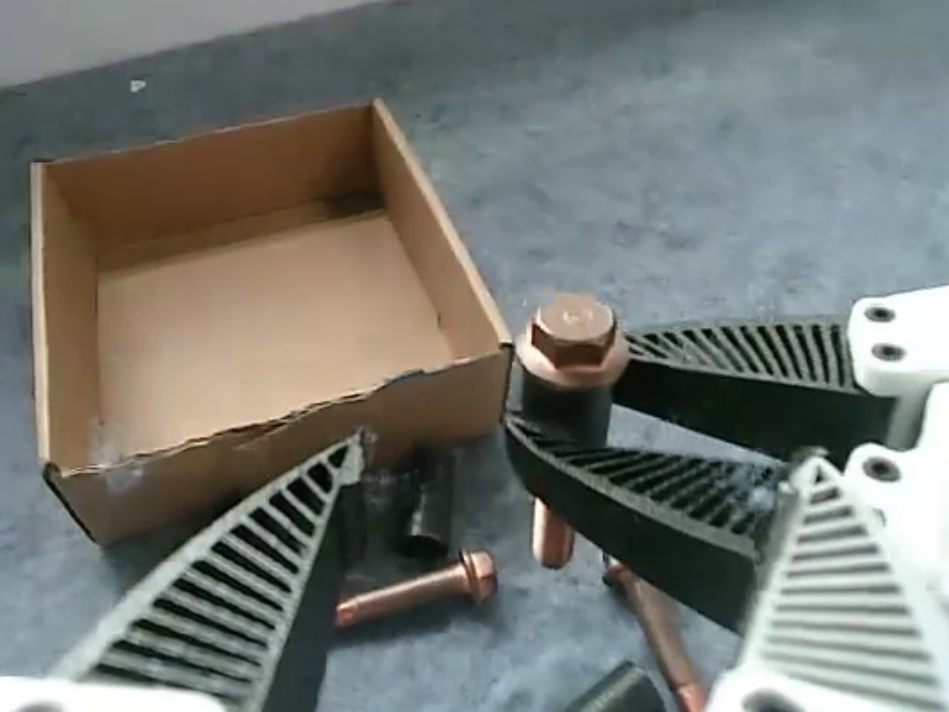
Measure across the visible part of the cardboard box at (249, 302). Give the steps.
Actual size ~ 15.0 cm
Edges: (35, 362), (460, 245)
Size in pixels = sqrt((460 - 35)**2 + (362 - 245)**2) = 441 px
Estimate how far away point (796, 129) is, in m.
0.415
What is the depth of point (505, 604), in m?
0.263
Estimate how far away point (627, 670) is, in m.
0.242
